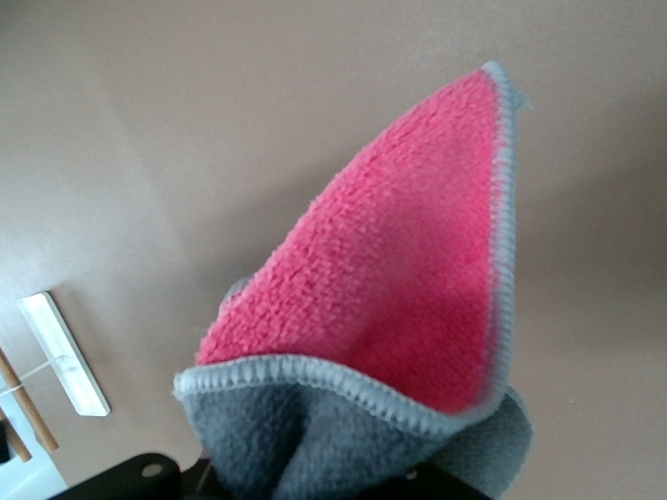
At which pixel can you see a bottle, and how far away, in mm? not in frame
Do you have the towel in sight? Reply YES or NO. YES
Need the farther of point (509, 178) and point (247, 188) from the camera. point (247, 188)
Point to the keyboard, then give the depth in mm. not visible
